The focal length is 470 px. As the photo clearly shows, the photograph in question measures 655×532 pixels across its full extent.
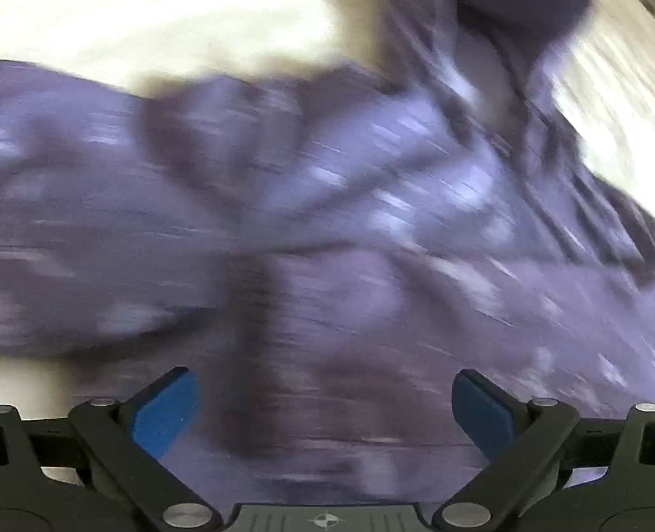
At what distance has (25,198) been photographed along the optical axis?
16.5cm

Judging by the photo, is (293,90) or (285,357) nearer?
(285,357)

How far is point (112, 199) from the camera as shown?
18.4cm

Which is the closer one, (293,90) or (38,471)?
(38,471)

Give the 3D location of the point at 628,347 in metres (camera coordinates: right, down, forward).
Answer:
(0.212, 0.057, 0.278)

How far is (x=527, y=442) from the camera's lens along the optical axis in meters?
0.078

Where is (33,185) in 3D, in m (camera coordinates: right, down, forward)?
(-0.125, -0.034, 0.169)

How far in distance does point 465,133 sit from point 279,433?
0.754 ft

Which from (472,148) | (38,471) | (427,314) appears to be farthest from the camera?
(472,148)

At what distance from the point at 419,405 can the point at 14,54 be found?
30.5 centimetres

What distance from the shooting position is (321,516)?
0.199ft

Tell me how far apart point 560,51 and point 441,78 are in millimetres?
163

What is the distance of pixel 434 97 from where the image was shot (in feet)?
0.994

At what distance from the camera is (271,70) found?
0.290 meters

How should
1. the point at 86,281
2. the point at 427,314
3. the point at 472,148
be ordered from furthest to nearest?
the point at 472,148 > the point at 427,314 > the point at 86,281

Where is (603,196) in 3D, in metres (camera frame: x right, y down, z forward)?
(0.244, -0.062, 0.360)

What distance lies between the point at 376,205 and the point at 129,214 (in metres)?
0.120

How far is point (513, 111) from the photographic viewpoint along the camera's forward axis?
0.374 meters

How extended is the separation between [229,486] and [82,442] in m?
0.091

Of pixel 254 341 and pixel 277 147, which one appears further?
pixel 277 147

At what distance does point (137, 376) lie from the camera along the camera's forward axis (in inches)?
6.60

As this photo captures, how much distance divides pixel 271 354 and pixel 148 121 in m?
0.138

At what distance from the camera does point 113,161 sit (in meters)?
0.195
